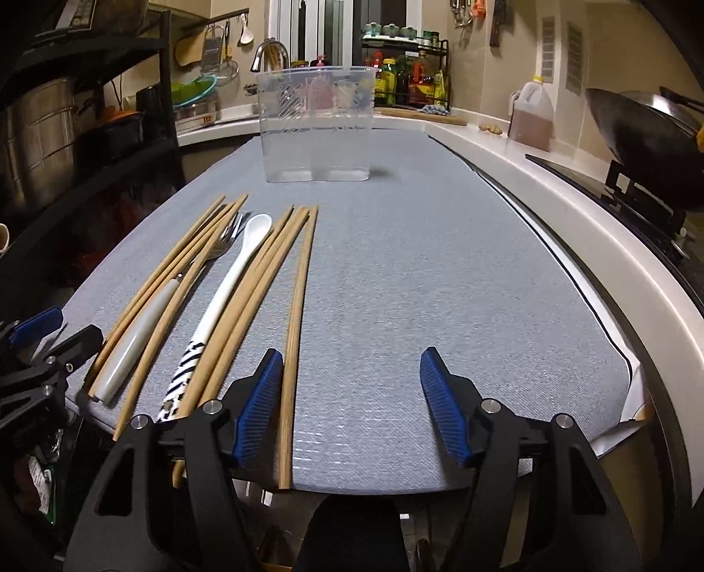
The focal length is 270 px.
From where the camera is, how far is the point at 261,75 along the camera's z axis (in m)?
0.235

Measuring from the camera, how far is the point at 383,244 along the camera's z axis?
211 millimetres

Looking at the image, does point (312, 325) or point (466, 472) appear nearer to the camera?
point (466, 472)

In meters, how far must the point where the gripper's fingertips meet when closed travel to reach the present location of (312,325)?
0.033

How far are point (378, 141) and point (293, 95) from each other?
334 mm

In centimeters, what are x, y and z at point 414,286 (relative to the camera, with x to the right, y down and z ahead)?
(4.0, -0.1, 17.3)

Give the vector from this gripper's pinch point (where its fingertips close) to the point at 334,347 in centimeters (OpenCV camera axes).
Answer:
(-1.0, -0.6, 0.6)

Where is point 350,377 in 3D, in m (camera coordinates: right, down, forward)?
(-0.001, 0.042, 0.122)

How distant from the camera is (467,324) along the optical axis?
14.7 centimetres

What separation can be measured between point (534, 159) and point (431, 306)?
0.392 m

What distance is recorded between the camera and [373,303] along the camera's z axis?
0.528 feet

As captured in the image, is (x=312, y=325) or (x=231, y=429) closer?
(x=231, y=429)

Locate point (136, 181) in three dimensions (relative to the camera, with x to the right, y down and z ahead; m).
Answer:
(-0.770, -0.382, 0.679)

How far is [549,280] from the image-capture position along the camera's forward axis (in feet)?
0.591

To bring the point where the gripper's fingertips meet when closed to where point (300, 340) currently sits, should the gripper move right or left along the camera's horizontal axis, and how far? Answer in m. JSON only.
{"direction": "left", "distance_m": 0.028}

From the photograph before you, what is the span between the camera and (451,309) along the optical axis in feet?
0.515

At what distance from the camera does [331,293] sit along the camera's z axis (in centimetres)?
16.6

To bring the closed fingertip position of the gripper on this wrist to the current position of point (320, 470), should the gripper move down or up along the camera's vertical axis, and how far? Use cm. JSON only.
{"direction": "down", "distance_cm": 3.5}

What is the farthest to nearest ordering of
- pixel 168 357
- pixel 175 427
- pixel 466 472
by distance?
pixel 168 357 > pixel 466 472 > pixel 175 427

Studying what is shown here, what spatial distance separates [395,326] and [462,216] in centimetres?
17.4

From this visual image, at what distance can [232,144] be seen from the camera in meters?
0.703

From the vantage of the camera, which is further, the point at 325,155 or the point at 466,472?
the point at 325,155

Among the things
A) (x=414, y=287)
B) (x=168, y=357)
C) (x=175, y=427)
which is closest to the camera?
(x=175, y=427)

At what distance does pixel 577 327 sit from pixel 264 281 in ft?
0.726

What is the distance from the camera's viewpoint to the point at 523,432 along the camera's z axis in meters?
0.063

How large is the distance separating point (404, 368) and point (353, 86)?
0.309 meters

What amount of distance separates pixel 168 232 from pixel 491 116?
0.988m
